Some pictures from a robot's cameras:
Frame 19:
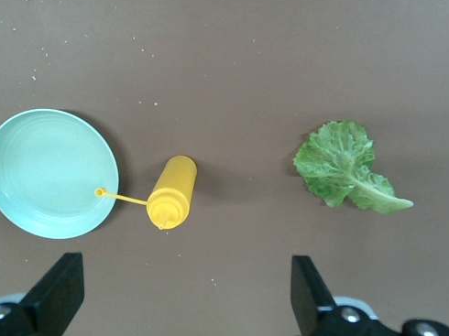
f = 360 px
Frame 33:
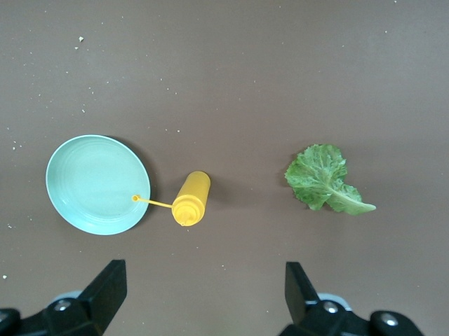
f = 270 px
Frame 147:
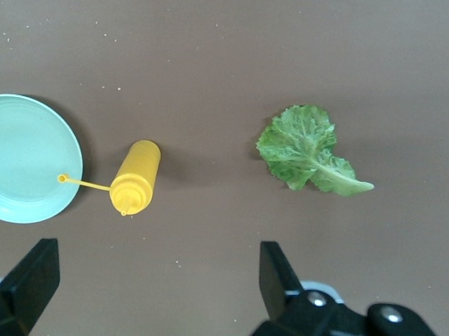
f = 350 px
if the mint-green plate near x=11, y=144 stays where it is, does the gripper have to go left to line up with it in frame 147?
yes
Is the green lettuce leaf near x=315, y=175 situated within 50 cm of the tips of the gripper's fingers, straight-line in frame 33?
yes
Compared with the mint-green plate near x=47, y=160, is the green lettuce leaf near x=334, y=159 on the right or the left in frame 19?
right
